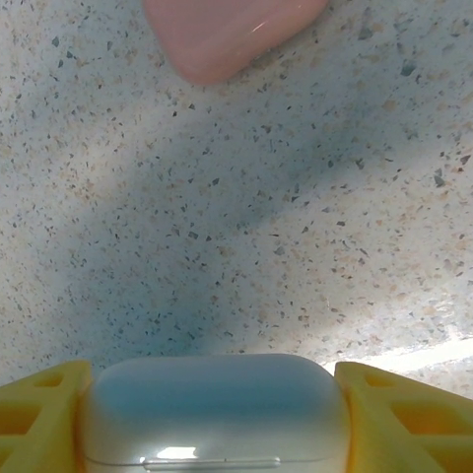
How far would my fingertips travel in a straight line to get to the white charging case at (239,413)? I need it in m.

Something like 0.025 m.

